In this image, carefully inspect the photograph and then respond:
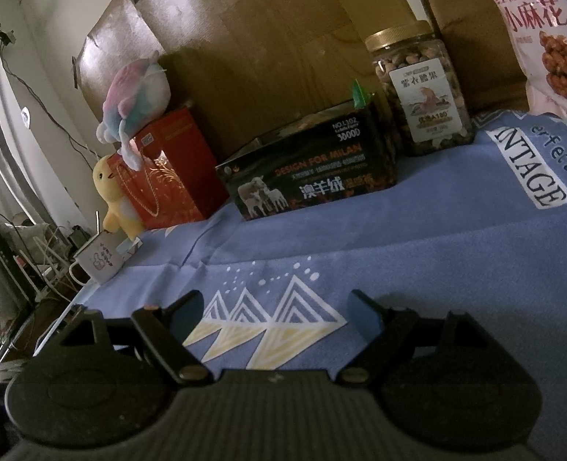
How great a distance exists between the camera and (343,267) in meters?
0.171

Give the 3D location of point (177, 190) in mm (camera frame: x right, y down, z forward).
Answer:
(-165, -62, 400)

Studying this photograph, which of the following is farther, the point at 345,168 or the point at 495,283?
the point at 345,168

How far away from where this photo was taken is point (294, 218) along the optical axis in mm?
268

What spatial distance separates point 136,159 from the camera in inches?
14.49

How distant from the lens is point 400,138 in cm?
26.1

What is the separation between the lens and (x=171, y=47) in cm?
36.8

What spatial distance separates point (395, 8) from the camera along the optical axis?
22.7cm

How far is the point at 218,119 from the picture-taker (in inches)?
17.20

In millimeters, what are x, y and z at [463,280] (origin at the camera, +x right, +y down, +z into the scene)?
(91, 25, 114)

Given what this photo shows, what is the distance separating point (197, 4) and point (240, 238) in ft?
1.237

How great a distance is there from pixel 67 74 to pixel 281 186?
2.340ft

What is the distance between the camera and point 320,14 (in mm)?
273

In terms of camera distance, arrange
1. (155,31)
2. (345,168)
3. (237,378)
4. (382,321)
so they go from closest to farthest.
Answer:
(237,378) → (382,321) → (345,168) → (155,31)

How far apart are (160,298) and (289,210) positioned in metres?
0.166

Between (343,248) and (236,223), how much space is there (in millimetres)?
172

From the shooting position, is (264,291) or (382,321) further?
(264,291)

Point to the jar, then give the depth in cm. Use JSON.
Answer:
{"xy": [421, 93], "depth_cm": 21.8}
